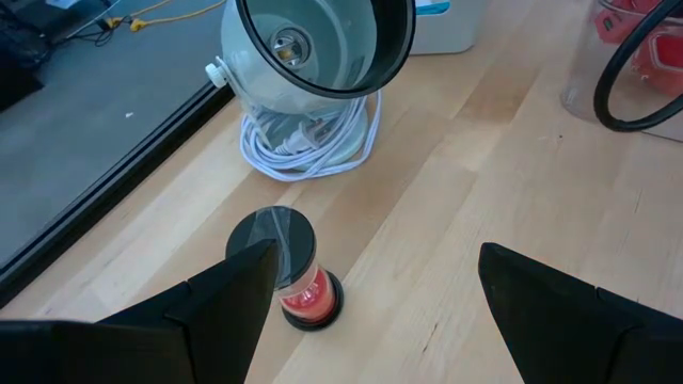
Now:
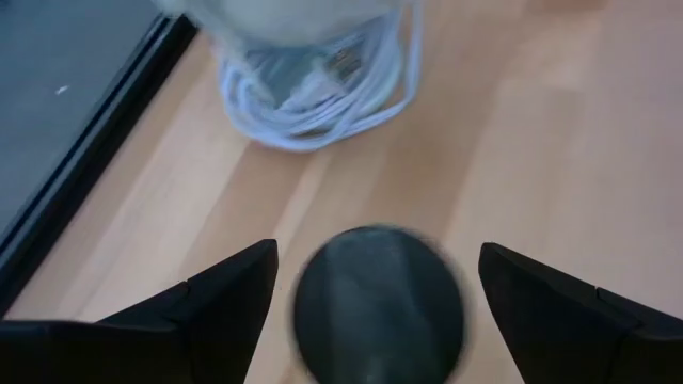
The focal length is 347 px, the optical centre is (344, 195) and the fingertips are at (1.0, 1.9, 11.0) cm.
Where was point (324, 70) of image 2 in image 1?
[305, 131]
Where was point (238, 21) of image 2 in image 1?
[255, 95]
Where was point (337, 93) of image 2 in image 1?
[312, 147]
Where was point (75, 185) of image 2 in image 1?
[122, 185]
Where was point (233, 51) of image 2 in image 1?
[250, 111]
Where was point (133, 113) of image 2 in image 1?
[180, 140]
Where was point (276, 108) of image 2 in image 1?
[271, 150]
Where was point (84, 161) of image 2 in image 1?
[139, 165]
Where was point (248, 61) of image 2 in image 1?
[260, 118]
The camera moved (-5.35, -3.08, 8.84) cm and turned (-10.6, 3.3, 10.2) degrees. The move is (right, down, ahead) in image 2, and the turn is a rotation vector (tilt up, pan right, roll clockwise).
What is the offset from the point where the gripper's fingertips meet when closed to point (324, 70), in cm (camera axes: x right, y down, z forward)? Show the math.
Same point in image 1: (305, 131)
Lens distortion: small
Without the rotation = (305, 131) rotated by (10.6, -3.3, -10.2) degrees = (265, 71)
Disparity in x = 265 − 324 = -59 px
Pixels from centre = 265 − 344 = -79 px
Depth = (focal length × move right − pixels from centre × move ahead) ÷ disparity = (347 × (-5.35) − (-79) × 8.84) ÷ (-59) = (-1856.45 − (-698.36)) ÷ (-59) = -1158.09 ÷ (-59) = 19.6 cm
Right of the camera = (x − centre x) × depth ÷ focal length = (324 − 344) × 19.6 ÷ 347 = -1.1 cm
Down from the camera = (y − centre y) × depth ÷ focal length = (70 − 195) × 19.6 ÷ 347 = -7.1 cm
From the fingertips = (right, down, depth) − fingertips = (-1.1, -7.1, 19.6) − (1.0, 1.9, 11.0) = (-2.1, -9.0, 8.6) cm
If I closed now, would that point be between the fingertips? no
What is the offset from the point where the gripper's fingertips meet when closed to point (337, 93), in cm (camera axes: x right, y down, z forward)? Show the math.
Same point in image 1: (312, 147)
Lens distortion: small
Without the rotation = (312, 147) rotated by (10.6, -3.3, -10.2) degrees = (276, 87)
Disparity in x = 276 − 337 = -61 px
Pixels from centre = 276 − 344 = -68 px
Depth = (focal length × move right − pixels from centre × move ahead) ÷ disparity = (347 × (-5.35) − (-68) × 8.84) ÷ (-61) = (-1856.45 − (-601.12)) ÷ (-61) = -1255.33 ÷ (-61) = 20.6 cm
Right of the camera = (x − centre x) × depth ÷ focal length = (337 − 344) × 20.6 ÷ 347 = -0.4 cm
Down from the camera = (y − centre y) × depth ÷ focal length = (93 − 195) × 20.6 ÷ 347 = -6.1 cm
From the fingertips = (right, down, depth) − fingertips = (-0.4, -6.1, 20.6) − (1.0, 1.9, 11.0) = (-1.4, -8.0, 9.6) cm
If I closed now, would that point be between the fingertips? no
